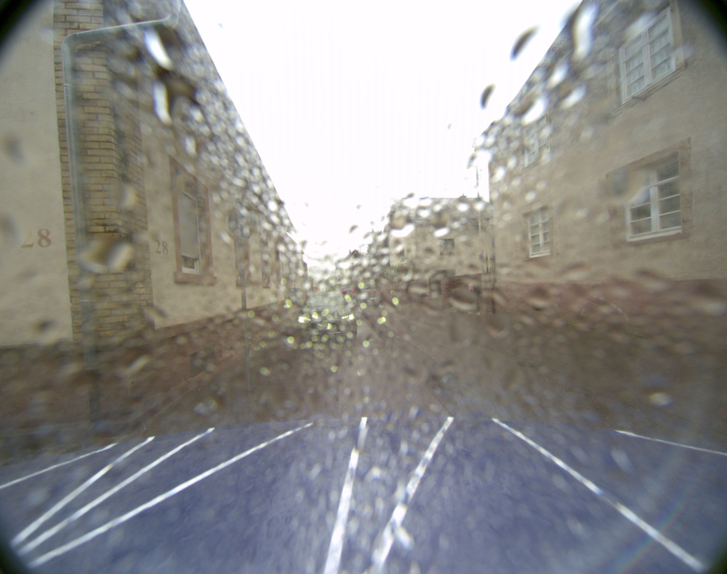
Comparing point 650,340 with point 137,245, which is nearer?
point 137,245

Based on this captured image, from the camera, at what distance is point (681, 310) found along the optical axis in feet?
15.2

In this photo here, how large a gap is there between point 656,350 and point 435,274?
16.4m

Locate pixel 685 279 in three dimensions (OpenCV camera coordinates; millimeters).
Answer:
(5781, -187, 4606)

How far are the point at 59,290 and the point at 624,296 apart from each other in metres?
9.31

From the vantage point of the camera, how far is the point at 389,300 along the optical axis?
23402 millimetres

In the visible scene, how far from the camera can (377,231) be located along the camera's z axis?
29726 mm

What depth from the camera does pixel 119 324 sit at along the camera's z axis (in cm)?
294

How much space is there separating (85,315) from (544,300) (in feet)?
32.2

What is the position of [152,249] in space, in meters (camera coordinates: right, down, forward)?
(-3.06, -0.59, 3.67)

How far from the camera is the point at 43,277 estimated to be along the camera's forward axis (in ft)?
9.21

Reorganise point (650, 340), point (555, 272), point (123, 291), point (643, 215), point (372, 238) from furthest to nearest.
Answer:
point (372, 238) > point (555, 272) > point (643, 215) > point (650, 340) > point (123, 291)

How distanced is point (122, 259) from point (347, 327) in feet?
16.3

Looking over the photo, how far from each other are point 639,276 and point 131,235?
8884 mm

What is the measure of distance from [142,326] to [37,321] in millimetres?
871

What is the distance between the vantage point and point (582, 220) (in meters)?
6.42

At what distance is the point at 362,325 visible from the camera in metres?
11.3

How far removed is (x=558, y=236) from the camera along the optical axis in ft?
23.5

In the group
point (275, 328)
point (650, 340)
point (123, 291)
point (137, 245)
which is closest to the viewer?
point (123, 291)

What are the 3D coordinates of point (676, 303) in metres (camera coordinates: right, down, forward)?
(5.73, 0.26, 4.69)

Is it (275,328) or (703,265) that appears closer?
(703,265)

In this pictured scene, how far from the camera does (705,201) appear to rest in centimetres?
430

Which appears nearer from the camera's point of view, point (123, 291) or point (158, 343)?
point (123, 291)
